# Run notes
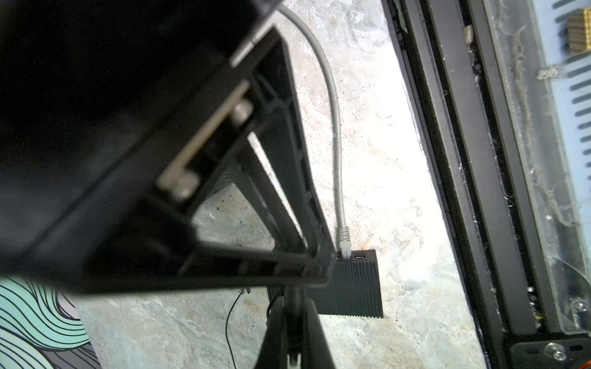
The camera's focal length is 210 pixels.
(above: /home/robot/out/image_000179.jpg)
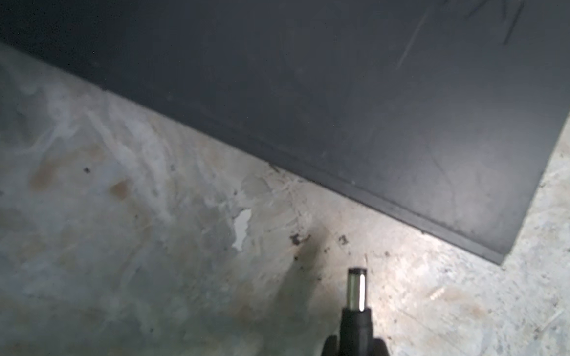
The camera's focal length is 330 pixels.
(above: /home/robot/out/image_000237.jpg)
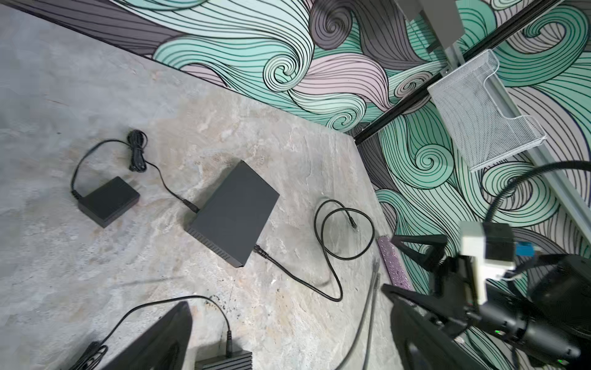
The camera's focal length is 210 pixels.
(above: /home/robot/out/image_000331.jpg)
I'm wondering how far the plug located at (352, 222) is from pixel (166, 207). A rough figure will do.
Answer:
46 centimetres
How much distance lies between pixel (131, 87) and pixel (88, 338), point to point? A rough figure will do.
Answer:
34 centimetres
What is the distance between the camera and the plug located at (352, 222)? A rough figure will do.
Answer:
59 centimetres
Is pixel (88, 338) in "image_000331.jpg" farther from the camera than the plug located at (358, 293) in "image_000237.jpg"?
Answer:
yes
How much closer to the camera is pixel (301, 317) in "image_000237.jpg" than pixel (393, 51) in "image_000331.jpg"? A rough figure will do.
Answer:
47 centimetres
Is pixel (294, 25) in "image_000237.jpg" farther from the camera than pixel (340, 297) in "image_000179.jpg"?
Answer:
no
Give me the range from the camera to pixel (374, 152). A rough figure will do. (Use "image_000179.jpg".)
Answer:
24 centimetres
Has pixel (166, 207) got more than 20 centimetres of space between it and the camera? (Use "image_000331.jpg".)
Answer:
yes
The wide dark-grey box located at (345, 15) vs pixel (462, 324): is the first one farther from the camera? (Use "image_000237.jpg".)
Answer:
no
